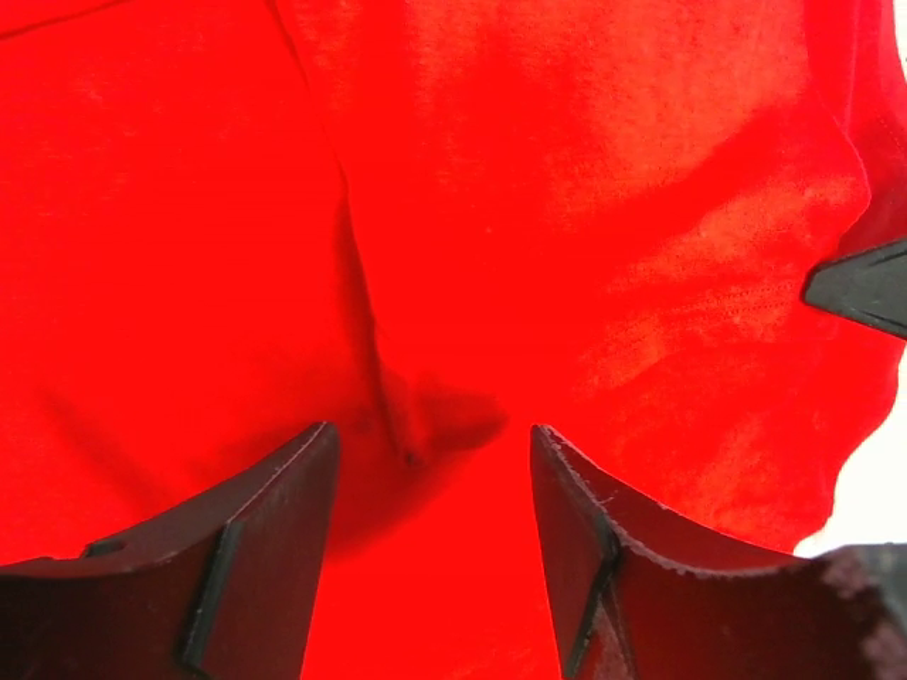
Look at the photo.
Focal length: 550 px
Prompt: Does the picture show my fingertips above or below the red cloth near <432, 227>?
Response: below

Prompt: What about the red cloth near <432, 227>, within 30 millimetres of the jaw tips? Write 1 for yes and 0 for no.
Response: 0

